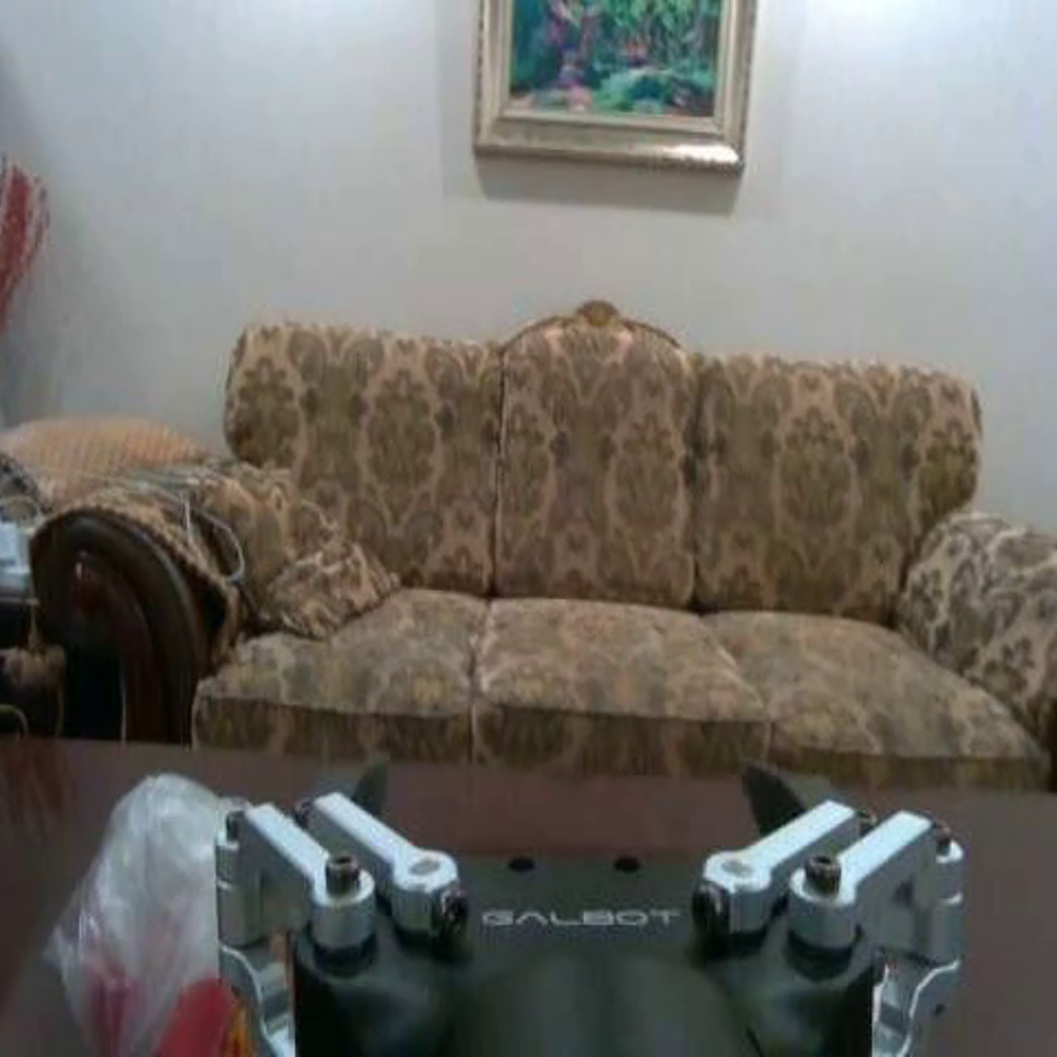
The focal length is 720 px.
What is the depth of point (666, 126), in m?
2.065
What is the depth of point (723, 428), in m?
1.879
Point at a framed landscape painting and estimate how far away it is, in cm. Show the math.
Pixel: (584, 78)
Endpoints: (479, 72), (748, 86)
Size in the image = √((748 − 479)² + (86 − 72)²) = 269 px
Actual size ≈ 76.2 cm
Depth = focal length × actual size / size in the image = 720 × 76.2 / 269 = 204.0 cm
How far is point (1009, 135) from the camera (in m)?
2.048
